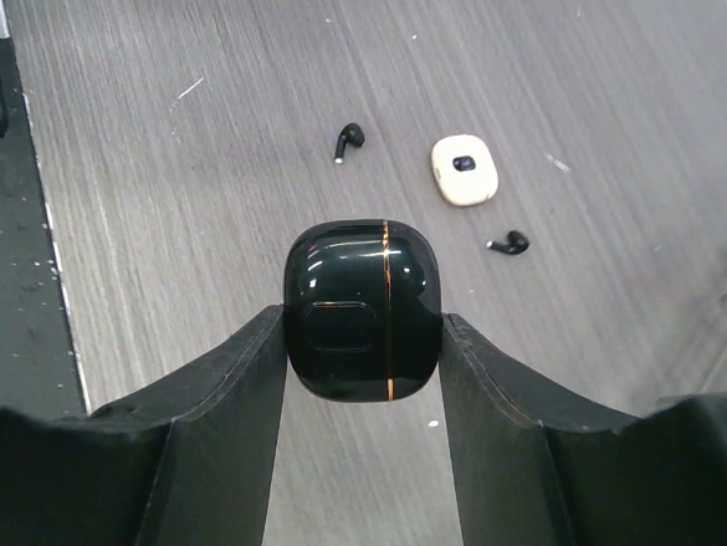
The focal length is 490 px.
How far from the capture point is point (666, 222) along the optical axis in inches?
16.40

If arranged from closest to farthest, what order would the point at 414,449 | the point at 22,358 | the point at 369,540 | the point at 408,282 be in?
the point at 408,282
the point at 22,358
the point at 369,540
the point at 414,449

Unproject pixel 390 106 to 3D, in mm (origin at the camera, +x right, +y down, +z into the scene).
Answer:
(21, -129, 373)

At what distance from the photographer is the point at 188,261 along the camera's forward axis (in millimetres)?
302

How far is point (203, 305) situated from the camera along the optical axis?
29.8 cm

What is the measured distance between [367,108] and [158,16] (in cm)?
16.1

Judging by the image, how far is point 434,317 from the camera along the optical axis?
13.4 centimetres

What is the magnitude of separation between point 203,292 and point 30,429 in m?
0.27

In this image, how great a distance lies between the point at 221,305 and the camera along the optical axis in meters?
0.30

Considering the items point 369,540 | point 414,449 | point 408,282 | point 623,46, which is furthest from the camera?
point 623,46

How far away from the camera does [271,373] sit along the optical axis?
0.12m

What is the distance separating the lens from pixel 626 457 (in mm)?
45

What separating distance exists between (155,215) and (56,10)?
0.16m

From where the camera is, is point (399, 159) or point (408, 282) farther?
point (399, 159)

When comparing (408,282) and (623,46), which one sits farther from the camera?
(623,46)

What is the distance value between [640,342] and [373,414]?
0.733ft

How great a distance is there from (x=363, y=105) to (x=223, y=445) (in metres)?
0.33

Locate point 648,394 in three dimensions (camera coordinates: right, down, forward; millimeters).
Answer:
(216, 92, 364)

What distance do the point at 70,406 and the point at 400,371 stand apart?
0.717 feet

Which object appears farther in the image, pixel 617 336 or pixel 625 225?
pixel 625 225

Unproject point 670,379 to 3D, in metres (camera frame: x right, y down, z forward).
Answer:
(0.238, 0.083, 0.372)

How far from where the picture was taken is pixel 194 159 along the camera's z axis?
321 millimetres

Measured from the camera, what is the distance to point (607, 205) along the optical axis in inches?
15.87
